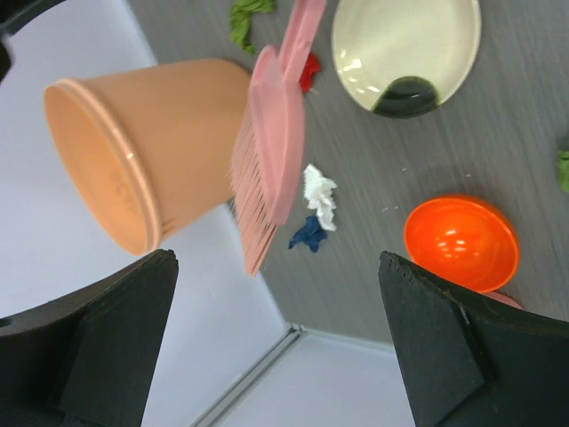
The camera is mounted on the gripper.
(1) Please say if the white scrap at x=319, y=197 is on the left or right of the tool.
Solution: Right.
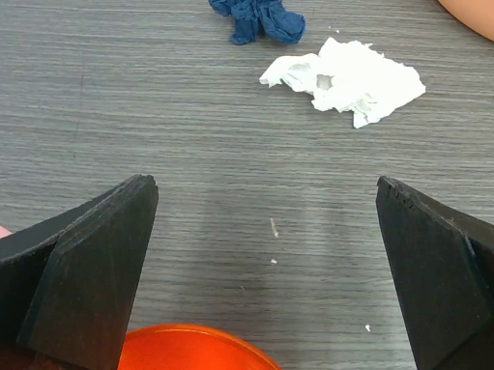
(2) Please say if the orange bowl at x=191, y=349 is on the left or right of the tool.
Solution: Left.
